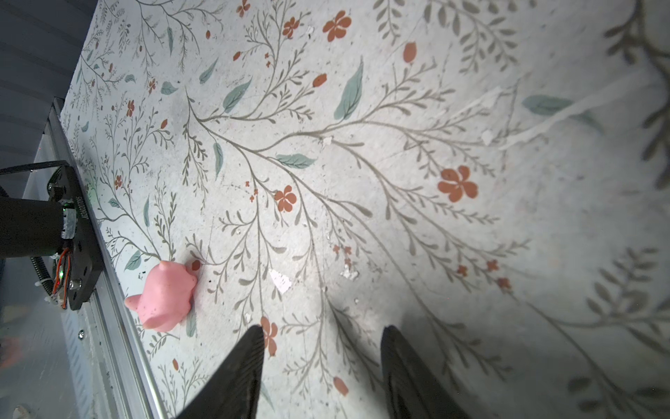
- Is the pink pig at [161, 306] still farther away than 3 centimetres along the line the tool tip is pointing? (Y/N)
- Y
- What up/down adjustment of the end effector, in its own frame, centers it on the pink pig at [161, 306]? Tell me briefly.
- The gripper should go 3.7 centimetres down.
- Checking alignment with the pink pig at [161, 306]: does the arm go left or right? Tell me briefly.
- For the pink pig at [161, 306], it's left.
